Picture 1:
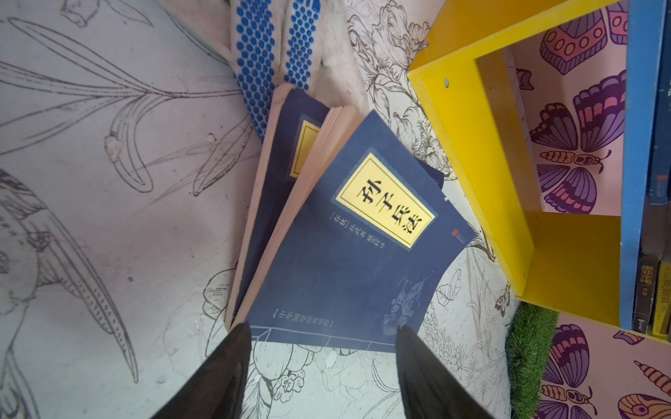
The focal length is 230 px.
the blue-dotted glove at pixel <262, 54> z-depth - 126 mm.
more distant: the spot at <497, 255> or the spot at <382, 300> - The spot at <497, 255>.
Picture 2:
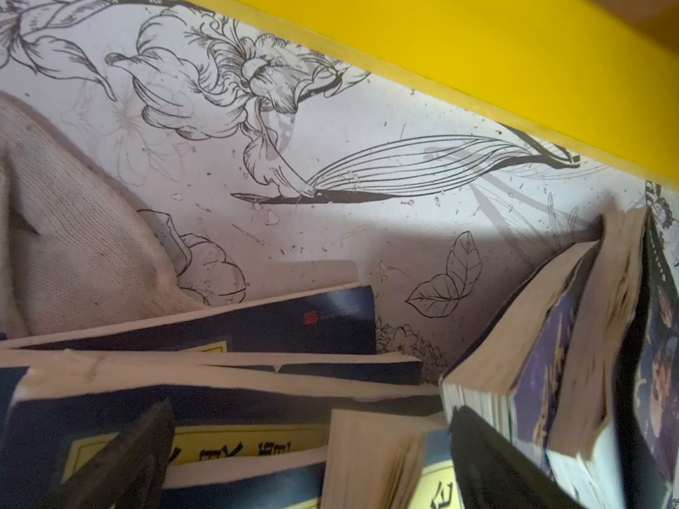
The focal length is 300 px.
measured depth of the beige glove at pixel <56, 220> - 116 mm.
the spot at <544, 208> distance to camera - 247 mm.
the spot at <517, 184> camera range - 237 mm.
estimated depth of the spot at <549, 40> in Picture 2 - 241 mm.
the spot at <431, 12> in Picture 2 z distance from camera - 198 mm.
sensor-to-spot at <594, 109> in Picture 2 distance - 258 mm.
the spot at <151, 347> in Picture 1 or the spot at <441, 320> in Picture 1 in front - The spot at <151, 347> in Picture 1.
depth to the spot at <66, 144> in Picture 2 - 124 mm.
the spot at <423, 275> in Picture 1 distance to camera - 211 mm.
